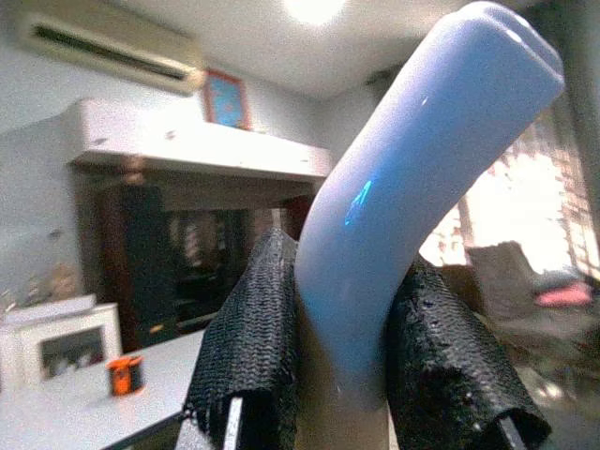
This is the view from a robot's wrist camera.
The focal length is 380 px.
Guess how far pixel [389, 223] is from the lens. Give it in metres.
~0.067 m
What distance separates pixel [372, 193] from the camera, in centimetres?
~6.7 cm
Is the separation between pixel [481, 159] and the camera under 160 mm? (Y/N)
Y
